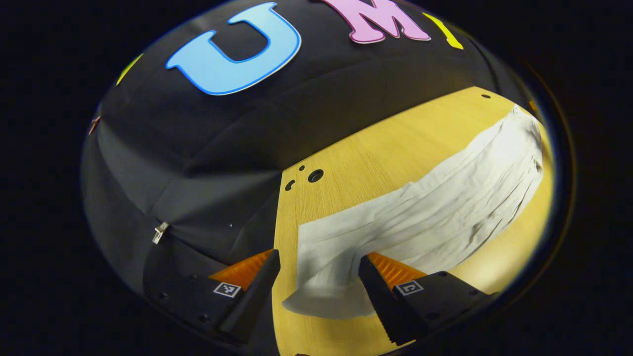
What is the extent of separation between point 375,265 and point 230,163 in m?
0.517

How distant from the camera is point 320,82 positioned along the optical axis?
328 mm

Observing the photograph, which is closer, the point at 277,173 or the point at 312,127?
the point at 312,127

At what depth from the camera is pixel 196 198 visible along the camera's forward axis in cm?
43.1

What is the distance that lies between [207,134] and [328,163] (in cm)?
38.3

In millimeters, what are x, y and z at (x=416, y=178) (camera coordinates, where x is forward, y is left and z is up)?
(287, -212, 5)

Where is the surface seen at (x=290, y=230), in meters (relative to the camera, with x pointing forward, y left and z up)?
(0.354, 0.061, -0.133)

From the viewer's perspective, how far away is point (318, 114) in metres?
0.420

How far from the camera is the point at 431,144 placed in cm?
32.4

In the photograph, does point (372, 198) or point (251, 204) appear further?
point (251, 204)

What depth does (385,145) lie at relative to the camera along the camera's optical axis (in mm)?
417

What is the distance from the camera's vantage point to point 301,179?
0.497 metres

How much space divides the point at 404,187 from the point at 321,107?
1.045ft

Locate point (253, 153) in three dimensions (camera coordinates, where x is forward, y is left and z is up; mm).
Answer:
(479, 201, 101)

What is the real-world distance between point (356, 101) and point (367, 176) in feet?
0.829

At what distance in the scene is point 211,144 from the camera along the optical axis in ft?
1.270

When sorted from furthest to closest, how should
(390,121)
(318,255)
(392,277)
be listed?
(390,121) > (318,255) > (392,277)

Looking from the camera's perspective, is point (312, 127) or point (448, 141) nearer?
point (448, 141)

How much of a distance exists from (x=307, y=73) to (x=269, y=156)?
32.6cm

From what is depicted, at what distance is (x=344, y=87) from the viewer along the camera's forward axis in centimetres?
35.3

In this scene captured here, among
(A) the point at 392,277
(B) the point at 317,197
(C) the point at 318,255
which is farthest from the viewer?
(B) the point at 317,197

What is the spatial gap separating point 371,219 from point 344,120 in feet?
1.162

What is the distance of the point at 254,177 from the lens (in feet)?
1.817
